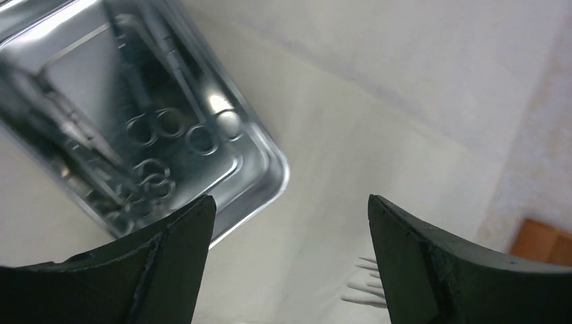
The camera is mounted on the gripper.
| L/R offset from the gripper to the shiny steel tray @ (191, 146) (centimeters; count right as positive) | -9.9 |
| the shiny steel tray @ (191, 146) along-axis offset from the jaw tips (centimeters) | 11.7 |
